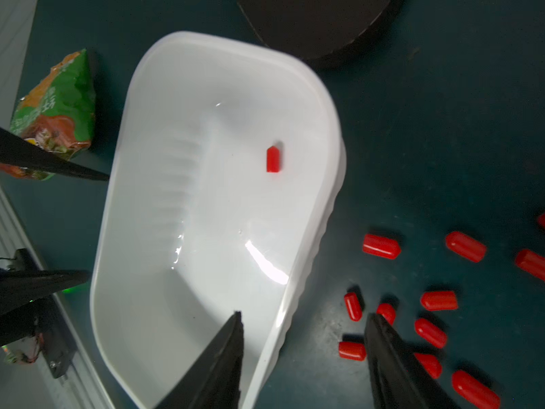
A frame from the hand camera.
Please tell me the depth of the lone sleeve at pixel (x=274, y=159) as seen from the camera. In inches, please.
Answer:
7 in
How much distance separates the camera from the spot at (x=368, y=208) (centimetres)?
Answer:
16 cm
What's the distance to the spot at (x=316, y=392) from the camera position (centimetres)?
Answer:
18 cm
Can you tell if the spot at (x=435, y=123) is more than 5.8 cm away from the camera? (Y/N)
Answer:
Y
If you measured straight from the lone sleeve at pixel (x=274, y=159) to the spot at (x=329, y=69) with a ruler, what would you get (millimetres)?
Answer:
77 mm
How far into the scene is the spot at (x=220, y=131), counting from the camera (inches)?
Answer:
9 in
